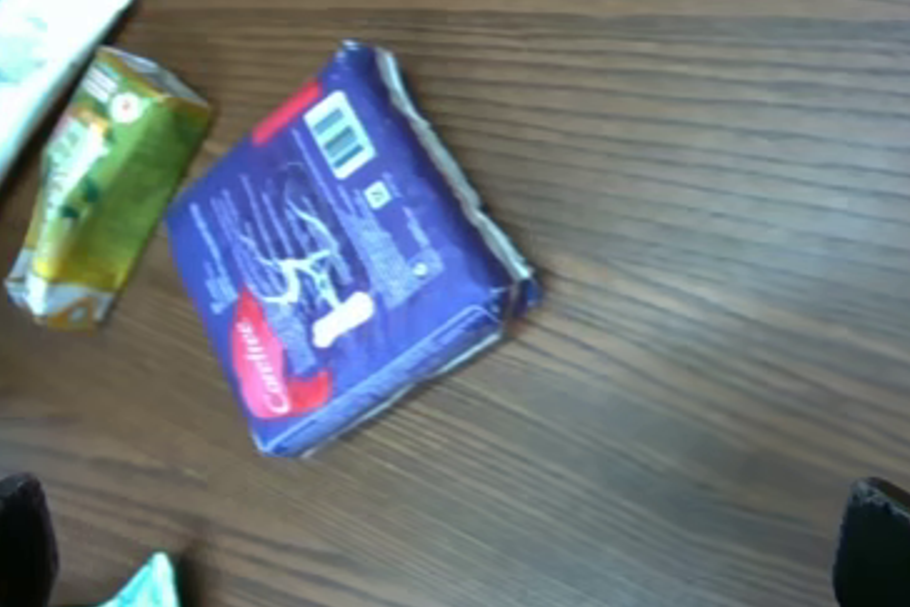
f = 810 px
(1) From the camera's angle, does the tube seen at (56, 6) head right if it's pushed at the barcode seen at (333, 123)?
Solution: Yes
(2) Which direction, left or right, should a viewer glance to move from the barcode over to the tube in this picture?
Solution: Left
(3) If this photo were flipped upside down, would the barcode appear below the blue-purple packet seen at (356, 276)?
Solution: Yes
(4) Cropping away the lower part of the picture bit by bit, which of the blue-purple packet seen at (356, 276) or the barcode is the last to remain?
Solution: The barcode
